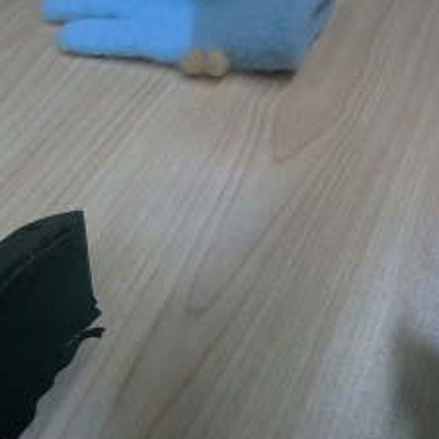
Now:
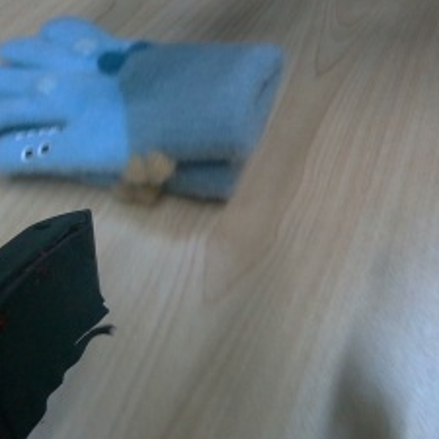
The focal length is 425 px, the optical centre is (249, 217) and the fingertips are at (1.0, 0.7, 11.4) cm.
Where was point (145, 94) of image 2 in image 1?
out of view
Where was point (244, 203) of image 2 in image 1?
[311, 81]
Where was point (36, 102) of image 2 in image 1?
out of view
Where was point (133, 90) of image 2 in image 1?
out of view
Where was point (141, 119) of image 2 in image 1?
[205, 19]
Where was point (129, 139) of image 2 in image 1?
[193, 33]
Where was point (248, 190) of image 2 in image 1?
[314, 70]
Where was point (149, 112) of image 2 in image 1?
[213, 13]
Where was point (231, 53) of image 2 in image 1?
out of view
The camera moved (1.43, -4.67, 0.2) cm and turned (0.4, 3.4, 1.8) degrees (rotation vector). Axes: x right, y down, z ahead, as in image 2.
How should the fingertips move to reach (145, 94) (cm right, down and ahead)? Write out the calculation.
In image 1: out of view, so can't triangulate
Estimated depth ≈ 16.3 cm
Right of the camera = (x - centre x) * depth / focal length = (145 - 249) * 16.3 / 425 = -4.0 cm
Down from the camera = (y - centre y) * depth / focal length = (94 - 217) * 16.3 / 425 = -4.7 cm
From the fingertips = (right, down, depth) - fingertips = (-4.0, -4.7, 16.3) - (1.0, 0.7, 11.4) = (-5.0, -5.4, 4.9) cm
Would the fingertips close on that exact spot? no
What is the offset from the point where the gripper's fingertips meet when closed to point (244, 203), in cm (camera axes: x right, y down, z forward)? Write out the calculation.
In image 1: (311, 81)
Lens distortion: small
With the camera's turn undone = (311, 81) rotated by (-0.4, -3.4, -1.8) degrees = (281, 84)
Disparity in y = 84 - 203 = -119 px
Pixels from centre = 84 - 217 = -133 px
Depth = (focal length * move down - pixels from centre * move ahead) / disparity = (425 * (-4.67) - (-133) * 0.2) / (-119) = (-1984.75 - (-26.6)) / (-119) = -1958.15 / (-119) = 16.5 cm
Right of the camera = (x - centre x) * depth / focal length = (244 - 249) * 16.5 / 425 = -0.2 cm
Down from the camera = (y - centre y) * depth / focal length = (203 - 217) * 16.5 / 425 = -0.5 cm
From the fingertips = (right, down, depth) - fingertips = (-0.2, -0.5, 16.5) - (1.0, 0.7, 11.4) = (-1.2, -1.2, 5.1) cm
Would the fingertips close on that exact spot? no
